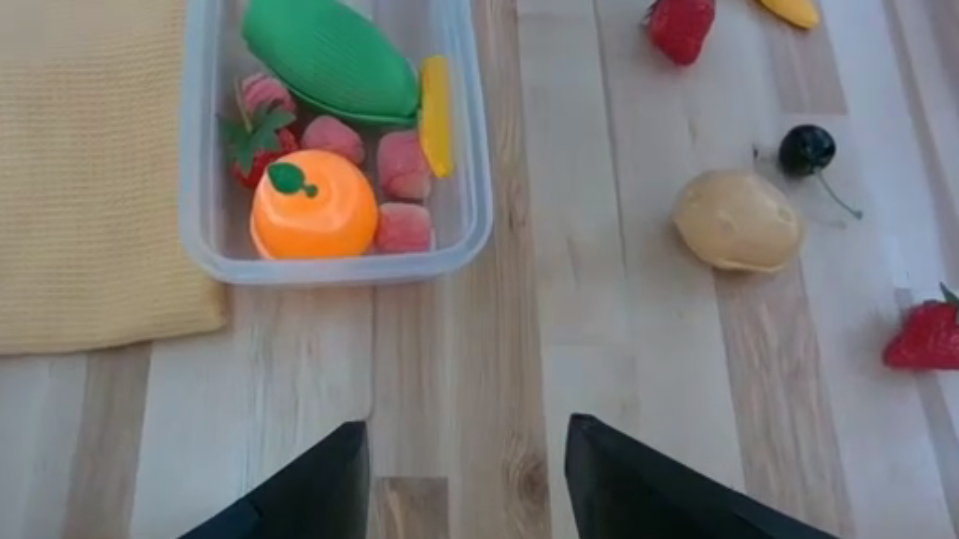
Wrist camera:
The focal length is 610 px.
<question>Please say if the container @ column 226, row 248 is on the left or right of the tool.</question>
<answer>For the container @ column 226, row 248, it's left.</answer>
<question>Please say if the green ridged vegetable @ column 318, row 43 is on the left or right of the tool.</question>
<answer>For the green ridged vegetable @ column 318, row 43, it's left.</answer>
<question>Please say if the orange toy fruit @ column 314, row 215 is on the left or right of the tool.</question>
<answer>For the orange toy fruit @ column 314, row 215, it's left.</answer>
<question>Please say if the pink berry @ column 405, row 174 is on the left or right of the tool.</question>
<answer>For the pink berry @ column 405, row 174, it's left.</answer>
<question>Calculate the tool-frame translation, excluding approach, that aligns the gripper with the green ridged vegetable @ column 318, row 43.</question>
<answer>Move 5.1 centimeters to the left and 8.8 centimeters up.</answer>
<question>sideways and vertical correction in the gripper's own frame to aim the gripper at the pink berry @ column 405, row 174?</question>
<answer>The sideways and vertical offset from the gripper's axis to the pink berry @ column 405, row 174 is 1.2 centimeters to the left and 3.2 centimeters up.</answer>
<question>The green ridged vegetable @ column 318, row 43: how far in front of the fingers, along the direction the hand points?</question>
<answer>Around 20.1 centimeters to go.</answer>
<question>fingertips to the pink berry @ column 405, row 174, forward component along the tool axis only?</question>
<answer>About 18.9 centimeters along the axis.</answer>
